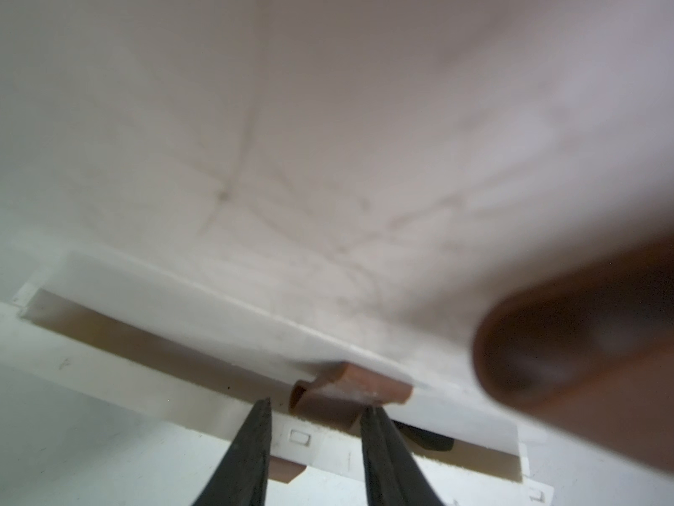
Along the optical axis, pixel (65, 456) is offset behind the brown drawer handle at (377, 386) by 0.05 meters.
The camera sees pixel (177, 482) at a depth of 0.15 meters.
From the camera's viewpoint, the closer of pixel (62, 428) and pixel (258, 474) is pixel (258, 474).
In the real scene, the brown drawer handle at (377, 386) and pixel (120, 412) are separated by 0.16 meters, point to point.
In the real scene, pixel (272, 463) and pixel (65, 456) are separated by 0.12 meters, point to point.
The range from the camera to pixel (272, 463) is 0.10 meters.
